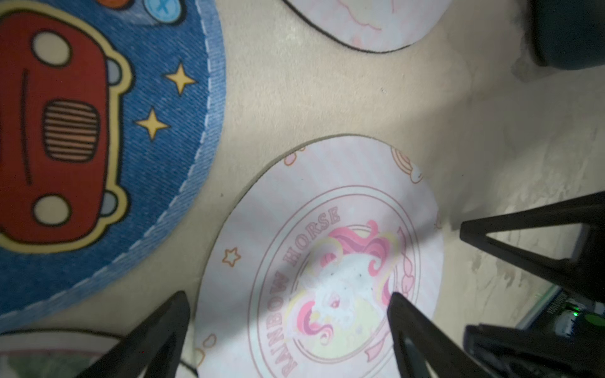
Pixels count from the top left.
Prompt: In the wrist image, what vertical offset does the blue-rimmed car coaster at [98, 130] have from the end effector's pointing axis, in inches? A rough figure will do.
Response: 3 up

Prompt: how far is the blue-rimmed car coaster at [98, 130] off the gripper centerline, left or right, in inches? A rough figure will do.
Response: 3 to the left

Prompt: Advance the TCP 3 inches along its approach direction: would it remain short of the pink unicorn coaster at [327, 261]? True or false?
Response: False.

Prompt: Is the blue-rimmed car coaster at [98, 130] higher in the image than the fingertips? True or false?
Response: True.

